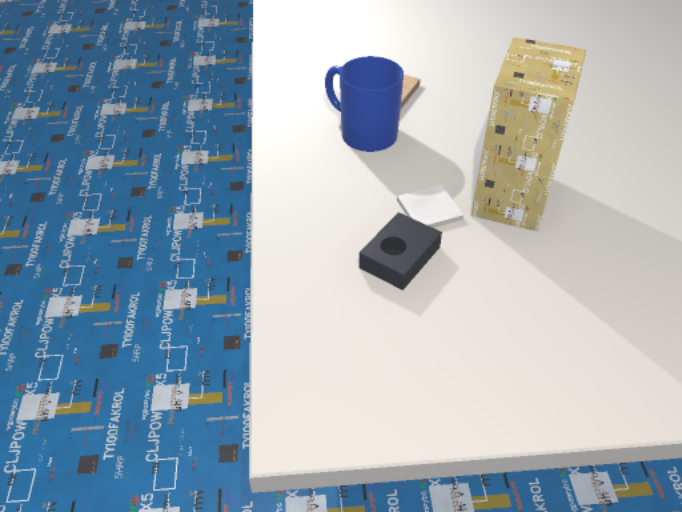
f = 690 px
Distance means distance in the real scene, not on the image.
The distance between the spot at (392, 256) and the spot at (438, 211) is 10.2 centimetres.
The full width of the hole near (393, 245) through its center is 2.7 centimetres.
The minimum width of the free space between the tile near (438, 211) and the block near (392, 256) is 0.6 centimetres.
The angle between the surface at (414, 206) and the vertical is 89°.
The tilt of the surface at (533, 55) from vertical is 90°.
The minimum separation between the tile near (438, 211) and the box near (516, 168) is 1.1 centimetres.
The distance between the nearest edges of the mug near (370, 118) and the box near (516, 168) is 11.5 centimetres.
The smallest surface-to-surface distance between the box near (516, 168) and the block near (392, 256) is 6.2 centimetres.
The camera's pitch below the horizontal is 46°.
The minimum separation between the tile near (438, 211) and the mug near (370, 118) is 9.1 centimetres.
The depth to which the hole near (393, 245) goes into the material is 1.7 centimetres.
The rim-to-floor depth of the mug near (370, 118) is 7.9 centimetres.
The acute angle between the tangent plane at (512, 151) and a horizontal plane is 90°.
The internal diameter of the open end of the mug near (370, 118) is 7.2 centimetres.
